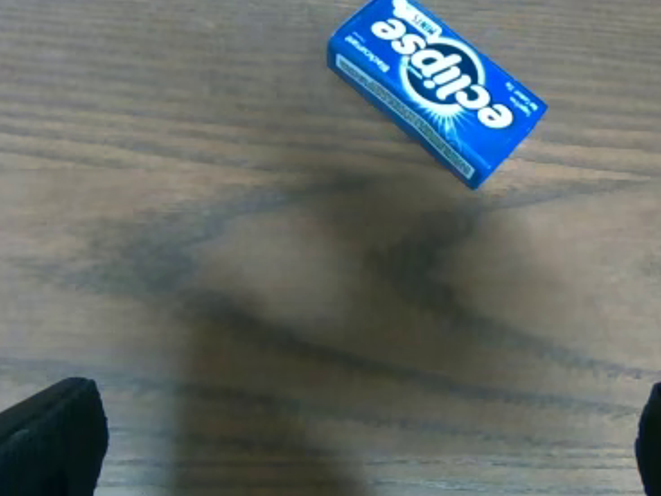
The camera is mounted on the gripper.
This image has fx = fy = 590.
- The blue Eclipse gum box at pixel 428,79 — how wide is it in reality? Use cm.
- I'd say 4 cm.
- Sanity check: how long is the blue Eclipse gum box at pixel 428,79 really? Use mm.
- About 76 mm, I think.
